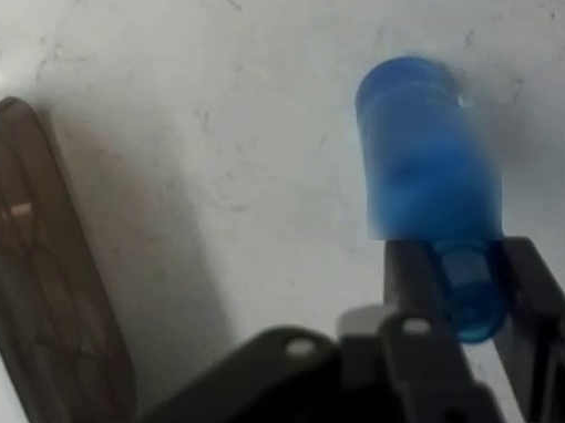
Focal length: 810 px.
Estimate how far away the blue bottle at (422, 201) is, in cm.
18.1
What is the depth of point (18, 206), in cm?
23.8
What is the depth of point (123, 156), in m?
0.28
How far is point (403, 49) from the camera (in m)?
0.26
